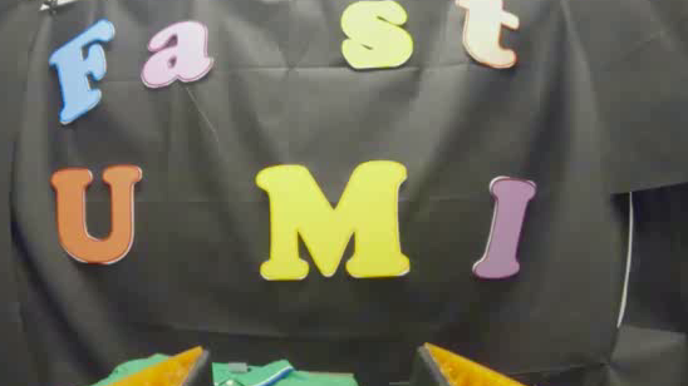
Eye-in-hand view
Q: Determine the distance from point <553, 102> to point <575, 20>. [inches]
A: Roughly 12.5 inches.
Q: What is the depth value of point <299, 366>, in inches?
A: Roughly 37.6 inches.
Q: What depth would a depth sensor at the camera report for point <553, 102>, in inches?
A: Roughly 37.5 inches.
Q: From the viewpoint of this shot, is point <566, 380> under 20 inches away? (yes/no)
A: No.
